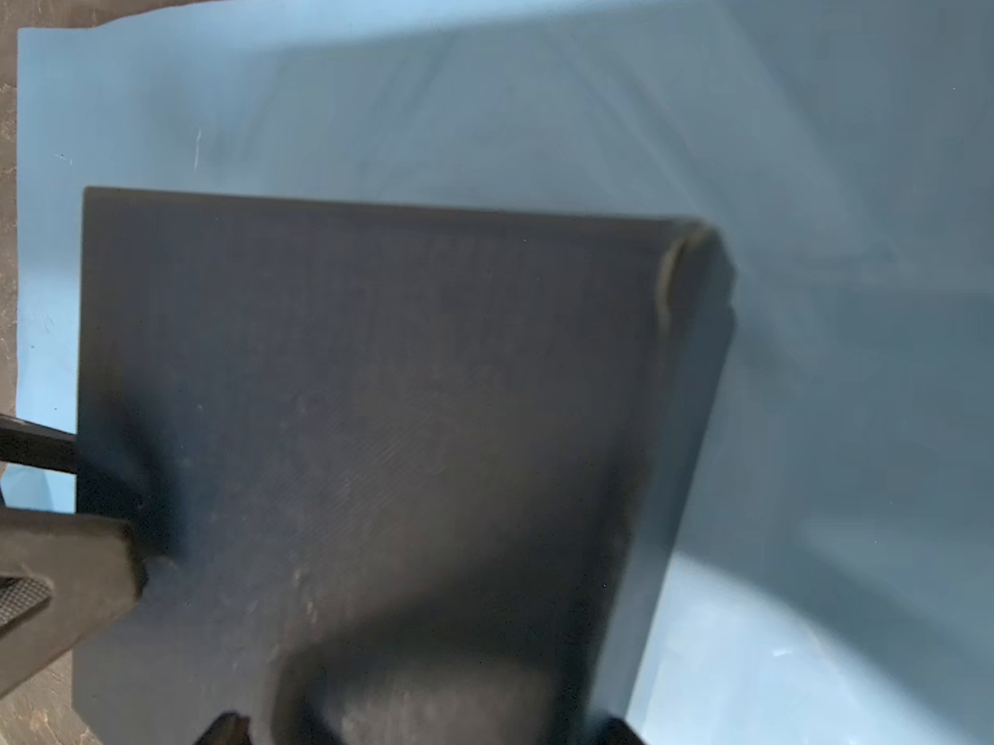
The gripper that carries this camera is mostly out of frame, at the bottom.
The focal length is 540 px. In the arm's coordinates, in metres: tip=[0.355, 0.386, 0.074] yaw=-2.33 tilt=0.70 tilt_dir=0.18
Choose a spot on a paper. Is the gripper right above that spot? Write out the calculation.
Paper: at (924, 701)
Going straight down, the gripper lands at: (432, 741)
Gap right in the image ~ 0.074 m
Gap up in the image ~ 0.002 m
Image right, in the arm's axes = (cos(yaw), sin(yaw)) = (cos(-2.33), sin(-2.33)) = (-0.688, -0.725)
Image up, in the arm's axes = (-sin(yaw), cos(yaw)) = (0.725, -0.688)
Move = gap right * image right + gap up * image up = 0.074 * (-0.688, -0.725) + 0.002 * (0.725, -0.688) = (-0.049, -0.055) m
Target = tip + move = (0.355, 0.386) + (-0.049, -0.055) = (0.306, 0.331) m
Length of the move = sqrt((-0.049)**2 + (-0.055)**2) = 0.074 m
Lined up (within 0.02 m)? 0.074 >= 0.02, so no
